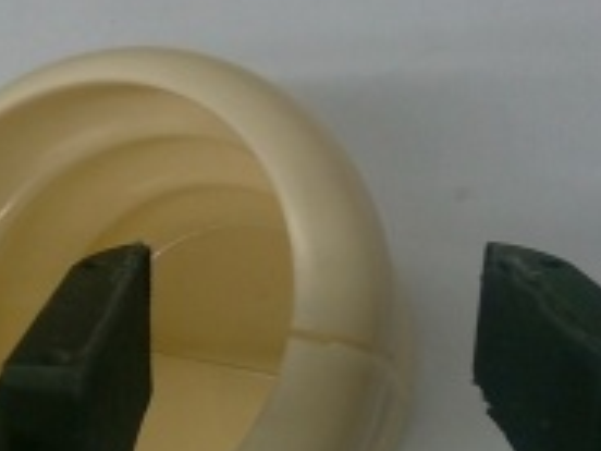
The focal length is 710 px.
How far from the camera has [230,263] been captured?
188mm

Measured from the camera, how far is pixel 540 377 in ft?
0.28

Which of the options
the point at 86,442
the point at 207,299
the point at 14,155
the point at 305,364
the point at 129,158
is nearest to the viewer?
the point at 86,442

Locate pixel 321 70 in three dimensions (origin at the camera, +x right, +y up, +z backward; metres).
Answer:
(0.006, 0.049, -0.228)

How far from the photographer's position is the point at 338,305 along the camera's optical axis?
3.50 inches

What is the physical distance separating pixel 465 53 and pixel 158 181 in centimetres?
10.6

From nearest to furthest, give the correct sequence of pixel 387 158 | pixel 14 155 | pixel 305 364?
pixel 305 364
pixel 14 155
pixel 387 158

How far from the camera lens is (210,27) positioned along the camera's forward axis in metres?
0.24

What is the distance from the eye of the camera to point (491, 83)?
215 millimetres

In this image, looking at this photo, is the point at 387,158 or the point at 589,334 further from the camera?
the point at 387,158

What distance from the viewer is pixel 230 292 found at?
0.620 ft

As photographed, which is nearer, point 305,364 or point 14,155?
point 305,364

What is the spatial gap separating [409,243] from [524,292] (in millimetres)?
117

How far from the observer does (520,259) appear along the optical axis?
0.317ft

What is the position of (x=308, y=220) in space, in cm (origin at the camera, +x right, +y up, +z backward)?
(0.1, 0.1, -9.0)

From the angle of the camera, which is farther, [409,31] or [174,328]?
[409,31]

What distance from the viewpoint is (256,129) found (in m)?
0.09

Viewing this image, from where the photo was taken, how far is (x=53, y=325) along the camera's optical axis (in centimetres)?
7.6

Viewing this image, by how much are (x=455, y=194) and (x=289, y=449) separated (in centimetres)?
13.5

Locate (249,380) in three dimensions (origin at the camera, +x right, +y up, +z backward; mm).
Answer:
(-14, -42, -188)

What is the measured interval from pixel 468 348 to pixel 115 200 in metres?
0.10

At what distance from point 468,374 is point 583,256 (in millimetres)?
44
